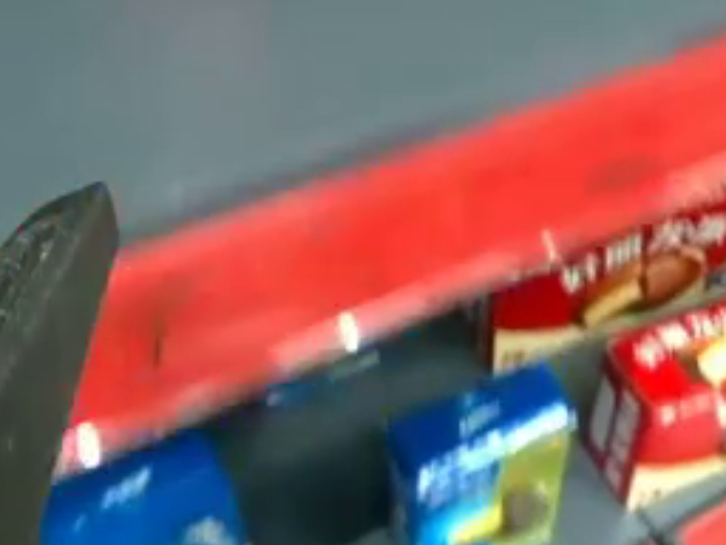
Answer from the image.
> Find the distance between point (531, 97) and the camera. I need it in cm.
23.2
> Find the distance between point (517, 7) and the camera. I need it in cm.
26.0
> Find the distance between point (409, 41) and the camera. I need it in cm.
25.1
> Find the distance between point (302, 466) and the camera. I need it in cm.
62.4
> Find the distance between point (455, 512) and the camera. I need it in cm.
50.3
